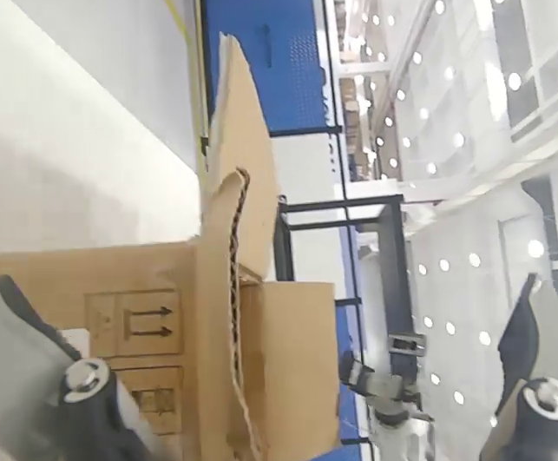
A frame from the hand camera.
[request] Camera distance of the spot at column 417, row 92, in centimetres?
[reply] 584.9 centimetres
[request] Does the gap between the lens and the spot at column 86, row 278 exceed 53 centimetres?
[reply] no
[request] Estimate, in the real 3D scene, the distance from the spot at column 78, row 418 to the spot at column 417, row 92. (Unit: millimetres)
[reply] 6429 millimetres
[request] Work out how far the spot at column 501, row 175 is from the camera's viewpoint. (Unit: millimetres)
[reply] 5075 millimetres
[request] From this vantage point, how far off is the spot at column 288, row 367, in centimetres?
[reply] 50.5 centimetres
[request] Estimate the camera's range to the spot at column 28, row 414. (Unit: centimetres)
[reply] 8.2 centimetres
